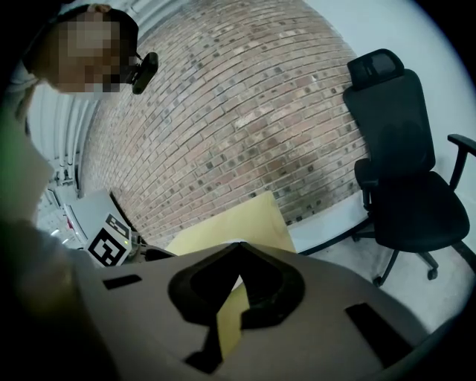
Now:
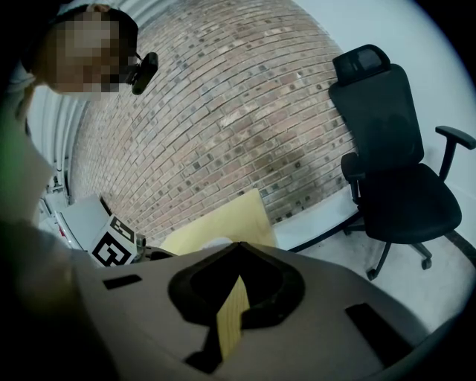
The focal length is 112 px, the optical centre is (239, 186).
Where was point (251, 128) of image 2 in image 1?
[265, 130]
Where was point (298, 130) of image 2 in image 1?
[312, 134]
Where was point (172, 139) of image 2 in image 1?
[185, 138]
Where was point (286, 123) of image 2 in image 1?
[301, 126]
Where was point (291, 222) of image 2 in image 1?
[301, 225]
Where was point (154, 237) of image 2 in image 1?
[162, 234]
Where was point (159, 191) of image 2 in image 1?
[170, 189]
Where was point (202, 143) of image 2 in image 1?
[216, 143]
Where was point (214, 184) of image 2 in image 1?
[226, 184]
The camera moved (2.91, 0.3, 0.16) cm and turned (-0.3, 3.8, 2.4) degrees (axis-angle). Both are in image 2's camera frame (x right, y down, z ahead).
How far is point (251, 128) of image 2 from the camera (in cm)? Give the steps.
Same point in image 1: (265, 130)
Lens distortion: small
Without the rotation = (265, 130) rotated by (0.3, -3.8, -2.4) degrees = (255, 129)
Disparity in x = 255 - 251 = 4 px, too small to triangulate
Depth by eye ≈ 57.0 cm
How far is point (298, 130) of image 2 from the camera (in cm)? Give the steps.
Same point in image 1: (312, 134)
Lens distortion: too large to triangulate
Depth by eye ≈ 55.1 cm
